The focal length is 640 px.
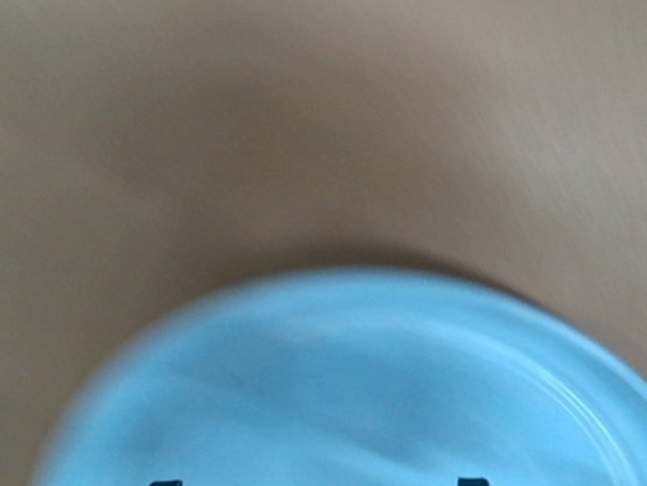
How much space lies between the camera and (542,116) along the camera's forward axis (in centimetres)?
16.4

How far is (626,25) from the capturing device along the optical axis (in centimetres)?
15.8

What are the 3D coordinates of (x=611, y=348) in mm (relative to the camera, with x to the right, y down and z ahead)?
(80, 29, 172)

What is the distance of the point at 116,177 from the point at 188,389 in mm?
62

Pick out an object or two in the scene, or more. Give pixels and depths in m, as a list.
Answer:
- blue plate [374, 369]: 0.176 m

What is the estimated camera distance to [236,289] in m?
0.182

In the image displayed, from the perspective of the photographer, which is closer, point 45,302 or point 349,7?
point 349,7

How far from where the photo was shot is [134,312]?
188 mm

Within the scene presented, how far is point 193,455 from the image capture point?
0.185 meters

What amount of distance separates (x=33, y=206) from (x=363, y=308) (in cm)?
9.9

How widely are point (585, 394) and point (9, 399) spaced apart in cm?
17.0

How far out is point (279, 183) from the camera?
176 mm

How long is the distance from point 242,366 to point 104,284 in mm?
48

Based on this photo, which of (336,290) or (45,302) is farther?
(45,302)

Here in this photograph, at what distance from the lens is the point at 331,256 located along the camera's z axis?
17.7cm

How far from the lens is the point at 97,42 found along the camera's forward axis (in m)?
0.176

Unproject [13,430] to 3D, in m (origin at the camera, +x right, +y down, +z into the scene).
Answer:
(-0.096, 0.059, 0.200)
